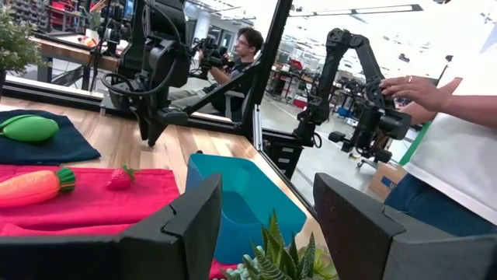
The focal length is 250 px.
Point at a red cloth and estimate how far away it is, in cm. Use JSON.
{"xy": [94, 210], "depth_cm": 32.7}
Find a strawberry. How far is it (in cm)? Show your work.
Pixel: (121, 180)
Opposite edges: (111, 174), (132, 184)
Apparent span = sqrt((132 - 111)^2 + (184 - 174)^2) = 23 px
True span: about 3.5 cm
Depth = focal length * true span / apparent span = 250 * 3.5 / 23 = 38.0 cm
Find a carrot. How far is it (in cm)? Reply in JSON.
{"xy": [35, 187], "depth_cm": 30.4}
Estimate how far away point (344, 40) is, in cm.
80.8
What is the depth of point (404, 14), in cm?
357.7
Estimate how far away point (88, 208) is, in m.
0.33
